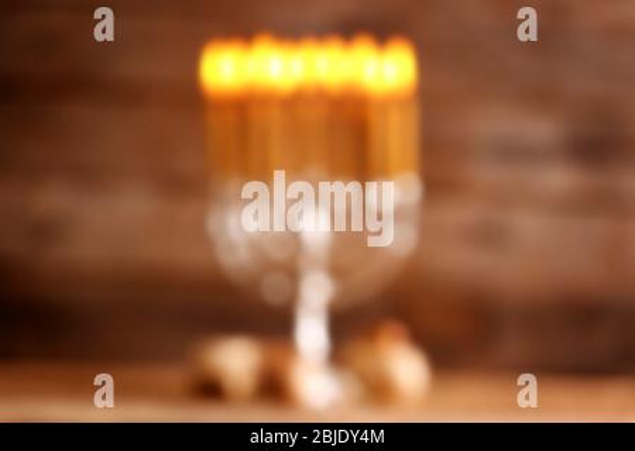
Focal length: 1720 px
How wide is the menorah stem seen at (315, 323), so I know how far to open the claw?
About 0.03 metres.
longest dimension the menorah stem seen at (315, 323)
Looks like 0.18 metres.
